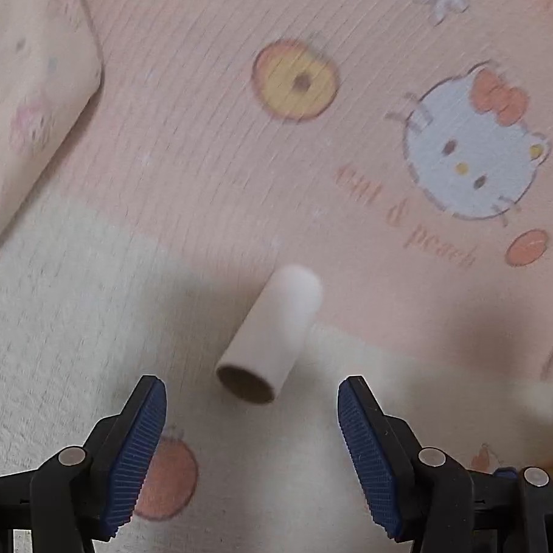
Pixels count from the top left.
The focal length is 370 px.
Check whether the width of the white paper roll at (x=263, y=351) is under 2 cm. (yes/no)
No
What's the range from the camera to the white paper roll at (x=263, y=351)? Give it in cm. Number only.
22.7
